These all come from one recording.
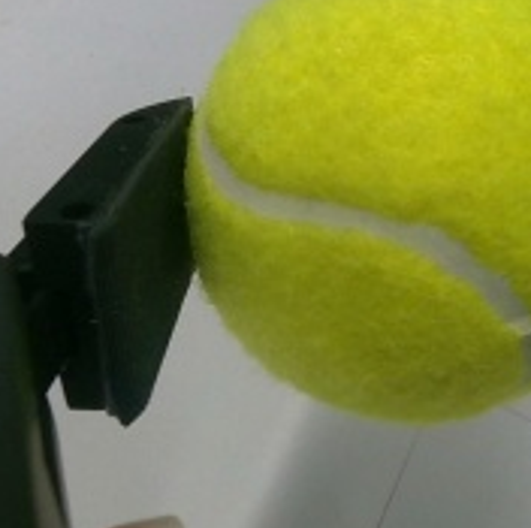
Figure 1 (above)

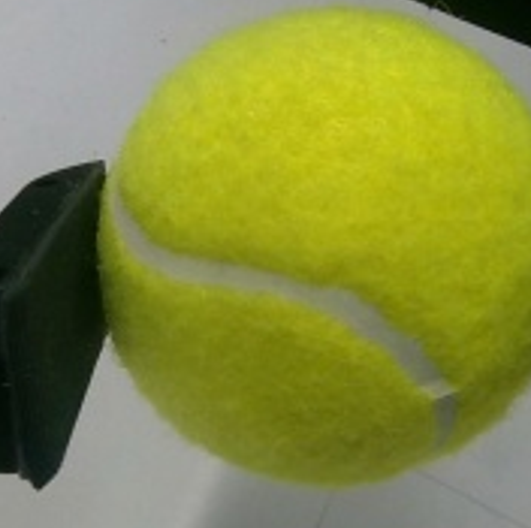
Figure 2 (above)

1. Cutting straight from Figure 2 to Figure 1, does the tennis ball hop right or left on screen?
Right
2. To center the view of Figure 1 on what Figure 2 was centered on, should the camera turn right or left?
Right
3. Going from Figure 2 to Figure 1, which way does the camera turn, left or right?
Left
